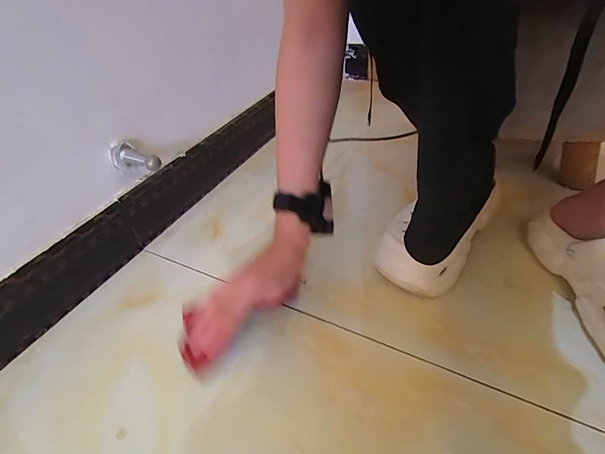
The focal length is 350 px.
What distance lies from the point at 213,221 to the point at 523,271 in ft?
1.518

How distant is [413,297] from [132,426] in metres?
0.344

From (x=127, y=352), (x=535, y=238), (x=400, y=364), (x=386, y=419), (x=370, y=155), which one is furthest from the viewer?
(x=370, y=155)

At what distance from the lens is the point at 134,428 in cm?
35.5

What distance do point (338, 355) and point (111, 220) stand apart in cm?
35.4

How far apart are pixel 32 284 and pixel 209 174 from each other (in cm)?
31.8

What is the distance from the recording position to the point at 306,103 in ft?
1.176

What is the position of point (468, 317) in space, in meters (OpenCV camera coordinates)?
(0.196, 0.107, 0.414)

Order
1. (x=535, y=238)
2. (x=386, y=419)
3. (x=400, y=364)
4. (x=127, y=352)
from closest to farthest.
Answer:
1. (x=386, y=419)
2. (x=400, y=364)
3. (x=127, y=352)
4. (x=535, y=238)

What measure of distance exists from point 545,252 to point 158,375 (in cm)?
49.1

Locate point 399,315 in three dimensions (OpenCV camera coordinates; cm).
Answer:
(11.7, 10.6, 42.2)

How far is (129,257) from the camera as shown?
0.534 metres

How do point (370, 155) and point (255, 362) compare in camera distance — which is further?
point (370, 155)

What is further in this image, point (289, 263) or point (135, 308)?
point (135, 308)

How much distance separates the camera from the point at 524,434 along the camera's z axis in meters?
0.322

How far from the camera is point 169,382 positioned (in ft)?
1.273

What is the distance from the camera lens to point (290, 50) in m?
0.341

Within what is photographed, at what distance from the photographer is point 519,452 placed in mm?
312

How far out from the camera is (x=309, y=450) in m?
0.325

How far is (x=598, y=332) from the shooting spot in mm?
364

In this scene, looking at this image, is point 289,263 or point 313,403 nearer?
point 313,403

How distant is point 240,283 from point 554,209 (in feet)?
1.297

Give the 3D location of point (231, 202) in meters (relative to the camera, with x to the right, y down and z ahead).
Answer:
(-0.129, -0.045, 0.633)
